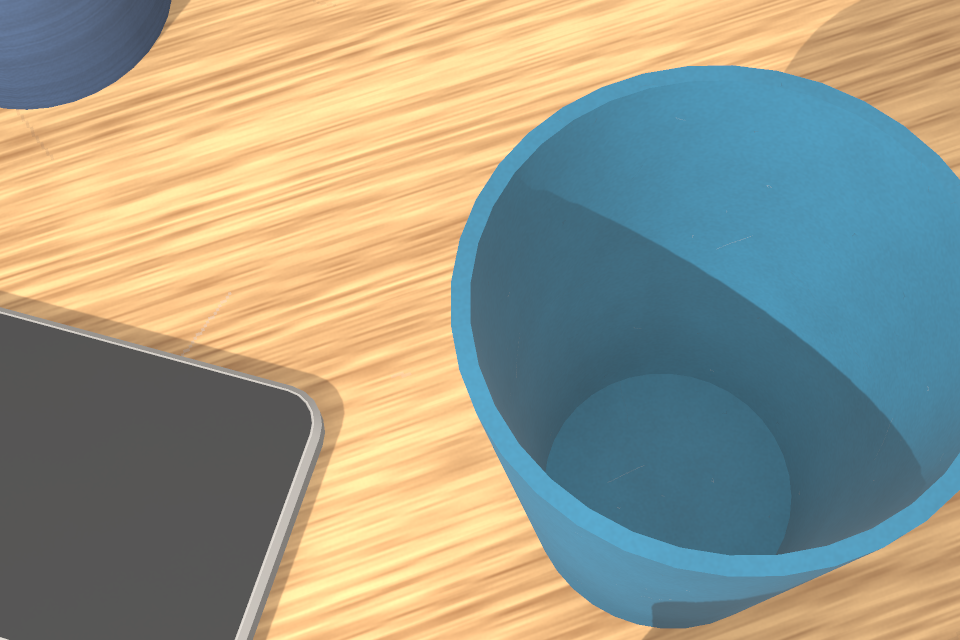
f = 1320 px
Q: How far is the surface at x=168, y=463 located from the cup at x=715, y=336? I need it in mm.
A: 122 mm.
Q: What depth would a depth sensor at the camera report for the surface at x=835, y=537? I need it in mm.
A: 226 mm.
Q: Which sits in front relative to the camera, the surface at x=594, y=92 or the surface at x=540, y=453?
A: The surface at x=594, y=92.
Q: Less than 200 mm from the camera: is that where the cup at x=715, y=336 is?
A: No.
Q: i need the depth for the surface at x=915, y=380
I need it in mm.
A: 225 mm.
